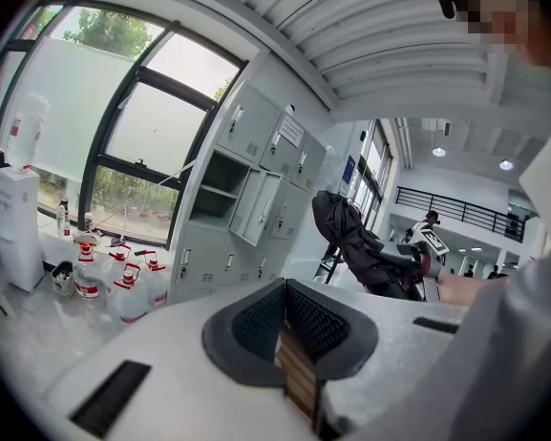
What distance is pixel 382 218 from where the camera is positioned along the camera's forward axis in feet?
15.431

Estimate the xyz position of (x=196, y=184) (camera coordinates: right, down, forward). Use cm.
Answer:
(-42.7, -18.7, 70.8)

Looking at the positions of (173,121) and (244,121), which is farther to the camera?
(173,121)

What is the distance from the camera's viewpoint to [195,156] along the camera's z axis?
119.6 cm

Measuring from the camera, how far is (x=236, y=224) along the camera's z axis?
0.873m

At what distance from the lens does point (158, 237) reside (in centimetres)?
126.5

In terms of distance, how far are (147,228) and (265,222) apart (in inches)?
50.98

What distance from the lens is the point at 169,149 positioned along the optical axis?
1.064m

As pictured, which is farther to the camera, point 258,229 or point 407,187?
point 407,187

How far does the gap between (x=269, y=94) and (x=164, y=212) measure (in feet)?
5.103

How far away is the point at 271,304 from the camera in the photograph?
0.090m

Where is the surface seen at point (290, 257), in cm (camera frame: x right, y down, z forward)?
(14.1, 34.5, 132.6)

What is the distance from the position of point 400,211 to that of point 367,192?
2730mm

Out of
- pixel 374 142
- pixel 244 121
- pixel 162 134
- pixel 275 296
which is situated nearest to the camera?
pixel 275 296

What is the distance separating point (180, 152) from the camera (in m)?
1.132

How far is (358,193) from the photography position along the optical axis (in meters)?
3.432

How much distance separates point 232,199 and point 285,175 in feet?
1.366

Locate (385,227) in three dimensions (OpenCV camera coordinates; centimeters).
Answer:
(449.8, 36.1, 504.4)

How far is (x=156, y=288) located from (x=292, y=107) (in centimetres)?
166.9

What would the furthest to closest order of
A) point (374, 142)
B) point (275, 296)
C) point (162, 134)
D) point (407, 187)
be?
point (407, 187)
point (374, 142)
point (162, 134)
point (275, 296)

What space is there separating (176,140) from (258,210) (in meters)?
1.098

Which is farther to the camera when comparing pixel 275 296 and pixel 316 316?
pixel 275 296

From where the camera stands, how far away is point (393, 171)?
4.613 metres
